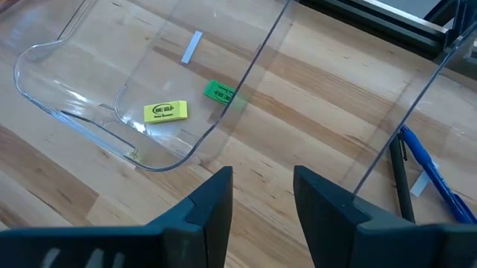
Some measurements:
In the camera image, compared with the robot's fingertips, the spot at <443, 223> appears lower.
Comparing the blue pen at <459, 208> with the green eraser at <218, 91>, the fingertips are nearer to the green eraser.
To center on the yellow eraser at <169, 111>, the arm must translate left.
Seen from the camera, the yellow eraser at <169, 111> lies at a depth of 0.278m.
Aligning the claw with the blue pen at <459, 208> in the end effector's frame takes 0.196m to the right and 0.091m down.
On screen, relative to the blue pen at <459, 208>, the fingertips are higher.
